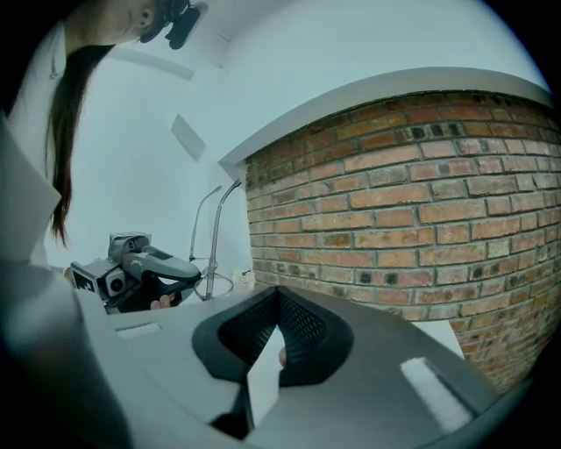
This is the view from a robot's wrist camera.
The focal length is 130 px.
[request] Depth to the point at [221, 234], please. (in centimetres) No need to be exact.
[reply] 59 cm from the camera.
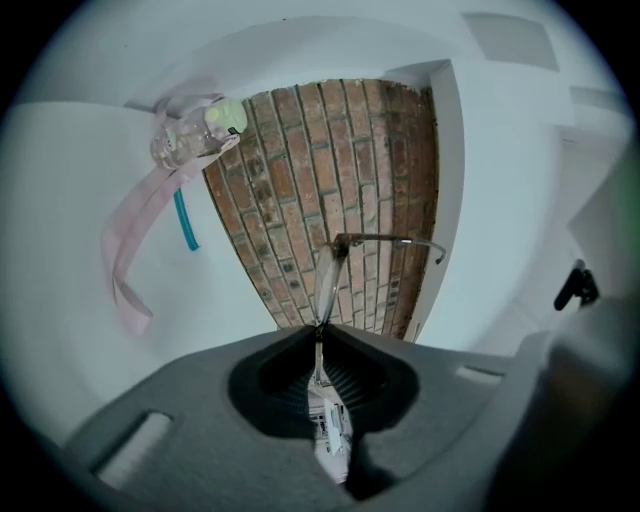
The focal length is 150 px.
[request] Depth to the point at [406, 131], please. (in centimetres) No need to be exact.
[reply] 35 cm from the camera.
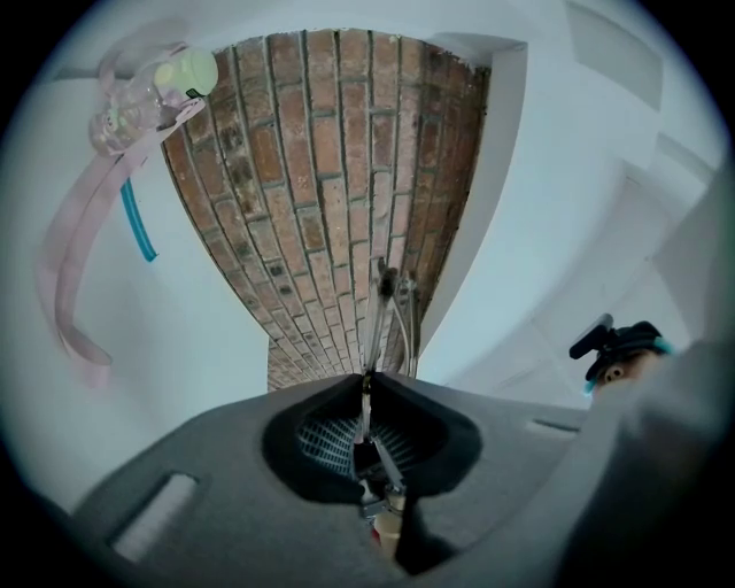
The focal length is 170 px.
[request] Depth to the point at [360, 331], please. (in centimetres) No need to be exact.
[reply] 83 cm from the camera.
